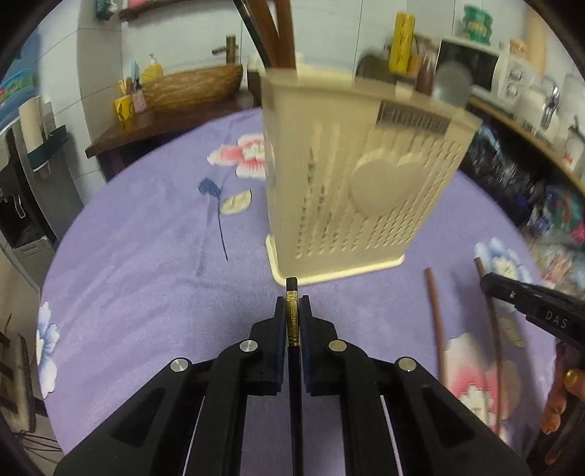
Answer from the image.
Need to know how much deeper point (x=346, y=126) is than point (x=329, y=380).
1.0 in
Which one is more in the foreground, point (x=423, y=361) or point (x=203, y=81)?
point (x=423, y=361)
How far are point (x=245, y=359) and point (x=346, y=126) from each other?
4.1 in
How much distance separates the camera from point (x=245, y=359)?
2.8 in
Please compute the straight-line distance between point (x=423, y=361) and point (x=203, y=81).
30.7 in
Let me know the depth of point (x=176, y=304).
6.4 in
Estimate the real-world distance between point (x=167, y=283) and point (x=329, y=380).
6.5 in
